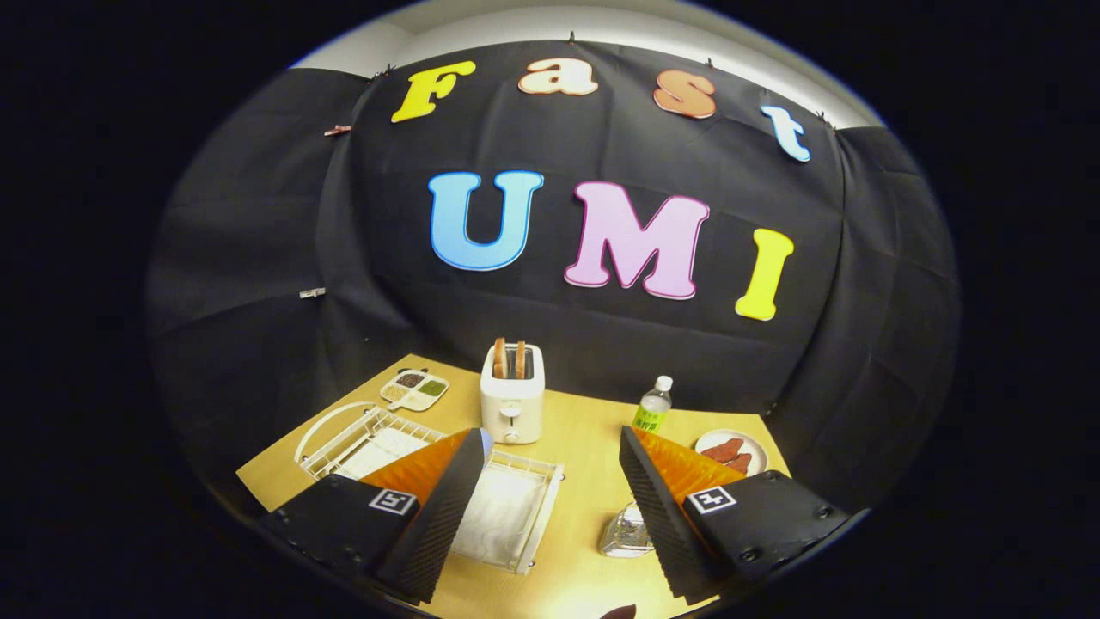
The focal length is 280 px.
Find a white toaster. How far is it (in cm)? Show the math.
Location: (512, 399)
Edge pixels: (480, 391), (544, 391)
Apparent size = 544 - 480 = 64 px
Real size: about 11.2 cm
Distance from the camera = focal length * real size / apparent size = 280 * 11.2 / 64 = 49.0 cm
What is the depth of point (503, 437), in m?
0.490
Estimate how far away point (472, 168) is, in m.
0.613
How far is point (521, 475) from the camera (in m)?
0.422
